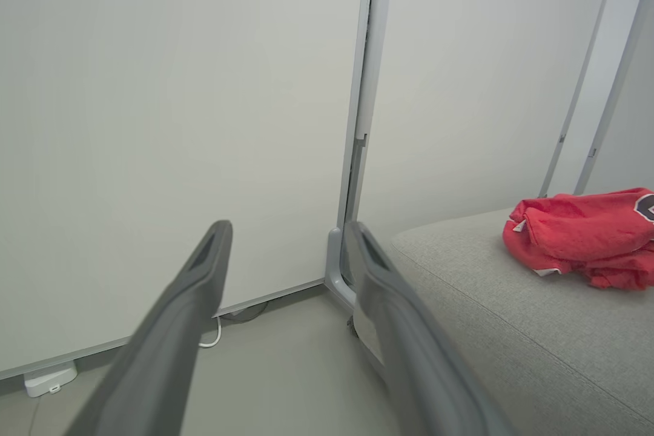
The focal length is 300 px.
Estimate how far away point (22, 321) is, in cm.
54.7
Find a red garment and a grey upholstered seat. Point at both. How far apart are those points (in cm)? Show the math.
Red garment: pixel (609, 237), depth ≈ 36.6 cm
Grey upholstered seat: pixel (571, 347), depth ≈ 32.7 cm
Gap in the image plane ≈ 15.1 cm
Depth gap = 36.6 − 32.7 = 3.9 cm
Straight-line distance = √(gap in the image plane² + depth gap²) = √(15.1² + 3.9²) = 15.6 cm
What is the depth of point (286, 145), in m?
0.683
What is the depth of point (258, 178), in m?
0.678
